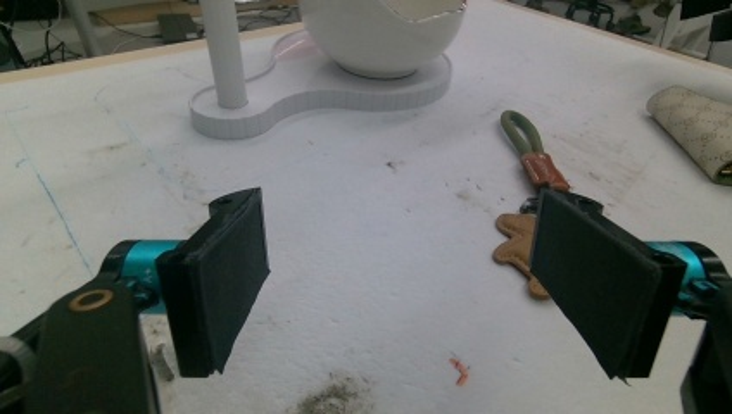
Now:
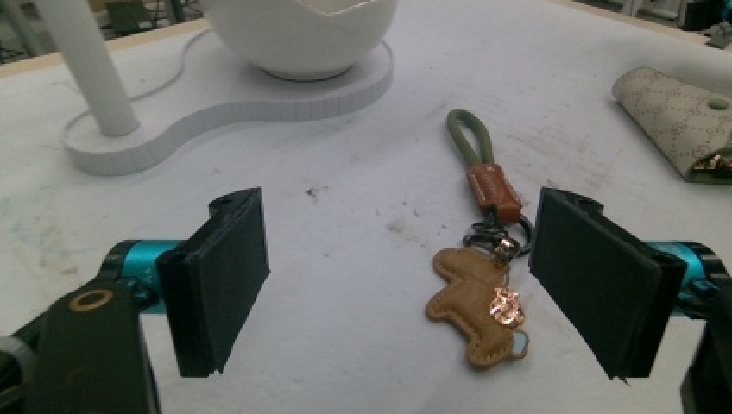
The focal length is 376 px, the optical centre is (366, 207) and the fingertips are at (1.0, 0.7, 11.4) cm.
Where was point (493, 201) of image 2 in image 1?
[546, 180]
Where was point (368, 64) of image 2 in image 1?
[429, 70]
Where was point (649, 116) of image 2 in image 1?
[681, 127]
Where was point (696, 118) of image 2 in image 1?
[725, 129]
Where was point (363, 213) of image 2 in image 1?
[434, 183]
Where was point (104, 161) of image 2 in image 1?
[224, 126]
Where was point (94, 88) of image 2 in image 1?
[222, 67]
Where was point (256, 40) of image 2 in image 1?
[347, 40]
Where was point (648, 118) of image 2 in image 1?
[680, 128]
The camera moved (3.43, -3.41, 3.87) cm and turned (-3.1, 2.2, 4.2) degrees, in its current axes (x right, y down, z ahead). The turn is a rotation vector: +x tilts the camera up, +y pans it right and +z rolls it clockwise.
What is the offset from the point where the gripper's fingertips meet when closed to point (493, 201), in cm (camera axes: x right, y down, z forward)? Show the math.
Same point in image 1: (546, 180)
Lens distortion: small
Corrected for the turn = (546, 180) rotated by (3.1, -2.2, -4.2) degrees = (526, 148)
Shift in y = 148 - 201 = -53 px
Pixels from centre = 148 - 207 = -59 px
Depth = (focal length * move down - pixels from centre * move ahead) / shift = (376 * (-3.41) - (-59) * 3.87) / (-53) = (-1282.16 - (-228.33)) / (-53) = -1053.83 / (-53) = 19.9 cm
Right of the camera = (x - centre x) * depth / focal length = (493 - 366) * 19.9 / 376 = 6.7 cm
Down from the camera = (y - centre y) * depth / focal length = (201 - 207) * 19.9 / 376 = -0.3 cm
From the fingertips = (right, down, depth) - fingertips = (6.7, -0.3, 19.9) - (1.0, 0.7, 11.4) = (5.7, -1.0, 8.5) cm
Between the fingers? no
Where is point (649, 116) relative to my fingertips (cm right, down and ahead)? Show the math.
Same point in image 1: (681, 127)
Lens distortion: small
Corrected for the turn = (681, 127) rotated by (3.1, -2.2, -4.2) degrees = (654, 86)
Shift in y = 86 - 116 = -30 px
Pixels from centre = 86 - 207 = -121 px
Depth = (focal length * move down - pixels from centre * move ahead) / shift = (376 * (-3.41) - (-121) * 3.87) / (-30) = (-1282.16 - (-468.27)) / (-30) = -813.89 / (-30) = 27.1 cm
Right of the camera: about 20.7 cm
Down from the camera: about -6.6 cm
From the fingertips = (right, down, depth) - fingertips = (20.7, -6.6, 27.1) - (1.0, 0.7, 11.4) = (19.7, -7.3, 15.7) cm
Between the fingers? no
